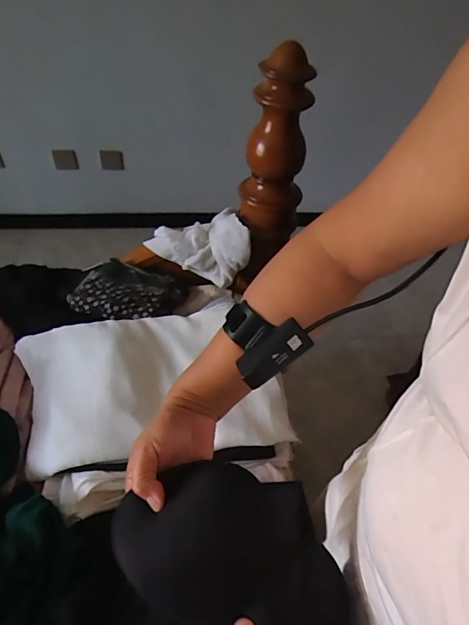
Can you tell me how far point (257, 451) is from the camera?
24.11 inches

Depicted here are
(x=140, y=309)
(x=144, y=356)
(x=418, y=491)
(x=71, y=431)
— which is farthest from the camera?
(x=140, y=309)

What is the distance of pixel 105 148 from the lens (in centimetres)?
178.7

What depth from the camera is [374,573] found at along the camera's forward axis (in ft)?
0.989

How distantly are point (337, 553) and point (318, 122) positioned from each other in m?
0.639

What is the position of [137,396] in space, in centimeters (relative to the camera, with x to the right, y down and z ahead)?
(-14.3, 12.6, 61.4)

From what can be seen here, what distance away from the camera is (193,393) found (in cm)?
41.3

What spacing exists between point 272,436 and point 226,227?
1.302 feet

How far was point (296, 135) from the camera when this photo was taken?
705 millimetres

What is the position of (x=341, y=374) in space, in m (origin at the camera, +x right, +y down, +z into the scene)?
(0.406, 0.235, 1.549)

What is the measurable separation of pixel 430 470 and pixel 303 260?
205 mm

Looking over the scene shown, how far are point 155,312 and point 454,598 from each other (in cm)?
66.3

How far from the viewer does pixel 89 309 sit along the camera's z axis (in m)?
0.793

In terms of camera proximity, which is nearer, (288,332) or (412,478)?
(412,478)

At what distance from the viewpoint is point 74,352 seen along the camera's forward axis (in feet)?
2.175

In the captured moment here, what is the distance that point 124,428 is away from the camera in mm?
585

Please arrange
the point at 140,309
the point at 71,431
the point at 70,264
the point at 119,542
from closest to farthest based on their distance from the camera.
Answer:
1. the point at 119,542
2. the point at 71,431
3. the point at 140,309
4. the point at 70,264

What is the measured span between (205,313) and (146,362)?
13.8 cm

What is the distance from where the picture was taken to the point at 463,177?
0.772 ft

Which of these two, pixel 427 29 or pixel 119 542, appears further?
pixel 427 29

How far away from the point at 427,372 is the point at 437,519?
3.49 inches

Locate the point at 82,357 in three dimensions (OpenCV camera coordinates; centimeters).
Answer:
(-23.9, 7.1, 65.7)

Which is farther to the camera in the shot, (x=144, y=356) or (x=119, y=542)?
(x=144, y=356)
